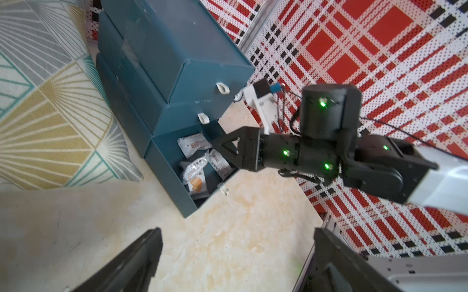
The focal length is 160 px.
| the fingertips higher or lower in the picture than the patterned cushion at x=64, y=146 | lower |
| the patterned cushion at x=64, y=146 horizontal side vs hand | left |
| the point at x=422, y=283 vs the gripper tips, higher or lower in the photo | lower |
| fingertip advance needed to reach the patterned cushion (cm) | 9 |
